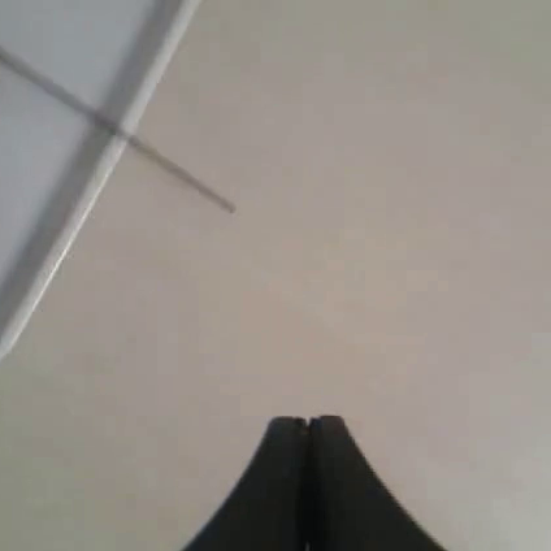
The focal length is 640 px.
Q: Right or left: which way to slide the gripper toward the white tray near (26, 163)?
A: Looks like left.
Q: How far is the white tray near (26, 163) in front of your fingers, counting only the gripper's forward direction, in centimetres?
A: Roughly 19.9 cm.
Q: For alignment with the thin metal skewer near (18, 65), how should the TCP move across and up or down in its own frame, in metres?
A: Go 0.129 m to the left and 0.065 m up.
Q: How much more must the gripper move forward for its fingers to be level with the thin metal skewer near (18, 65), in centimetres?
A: 21.5 cm along the approach axis.
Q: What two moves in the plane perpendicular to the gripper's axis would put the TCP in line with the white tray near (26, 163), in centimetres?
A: In gripper coordinates, pointing the fingers straight at the white tray near (26, 163) calls for a shift of 12.6 cm to the left and 2.3 cm up.
